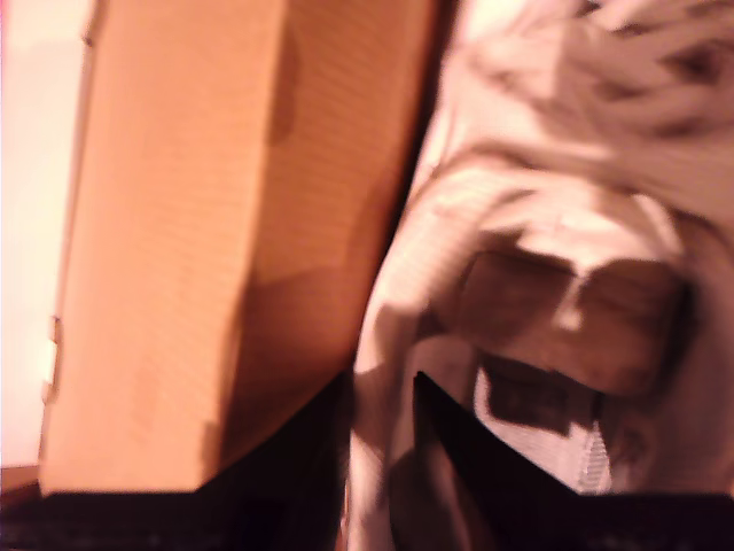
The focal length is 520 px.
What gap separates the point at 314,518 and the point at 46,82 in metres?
0.259

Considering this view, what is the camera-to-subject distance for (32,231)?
0.261 metres

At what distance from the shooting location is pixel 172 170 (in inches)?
5.71

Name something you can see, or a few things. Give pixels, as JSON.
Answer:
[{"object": "white shoe", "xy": [551, 230]}]

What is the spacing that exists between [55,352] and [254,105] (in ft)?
0.716

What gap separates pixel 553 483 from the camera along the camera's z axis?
0.081m

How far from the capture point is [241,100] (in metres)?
0.113

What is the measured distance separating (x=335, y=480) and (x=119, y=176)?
14.2 cm

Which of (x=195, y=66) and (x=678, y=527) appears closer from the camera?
(x=678, y=527)

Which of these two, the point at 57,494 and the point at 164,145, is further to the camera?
the point at 164,145

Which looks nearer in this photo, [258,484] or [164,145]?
[258,484]

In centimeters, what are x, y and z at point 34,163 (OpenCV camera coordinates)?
(-16.6, -5.5, 25.7)

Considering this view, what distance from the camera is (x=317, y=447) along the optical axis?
92mm

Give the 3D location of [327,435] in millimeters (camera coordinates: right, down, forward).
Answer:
(-9, 30, 98)

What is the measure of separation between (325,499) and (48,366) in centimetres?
23.7

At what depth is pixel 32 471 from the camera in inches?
10.74

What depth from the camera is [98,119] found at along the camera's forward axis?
22.6cm

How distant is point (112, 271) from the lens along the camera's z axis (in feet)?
0.617
